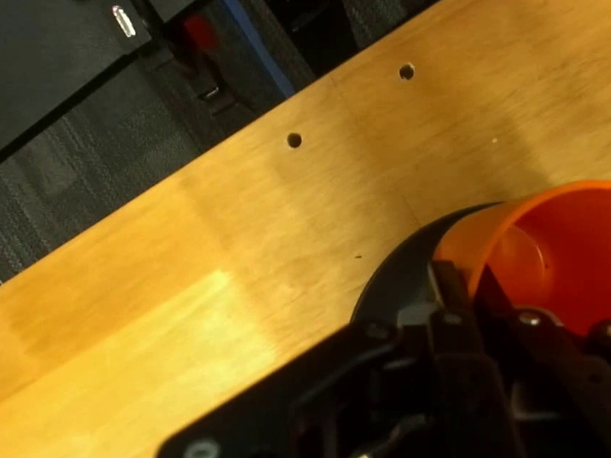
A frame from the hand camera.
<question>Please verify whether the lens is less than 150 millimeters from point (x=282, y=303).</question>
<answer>no</answer>
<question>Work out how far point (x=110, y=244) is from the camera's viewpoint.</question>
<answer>It's roughly 373 millimeters from the lens.</answer>
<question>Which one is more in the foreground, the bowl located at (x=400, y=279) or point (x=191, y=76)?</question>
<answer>The bowl located at (x=400, y=279) is nearer.</answer>
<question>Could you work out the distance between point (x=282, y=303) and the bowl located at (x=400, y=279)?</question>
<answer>About 109 millimeters apart.</answer>
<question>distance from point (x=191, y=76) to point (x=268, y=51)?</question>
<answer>About 725 millimeters apart.</answer>
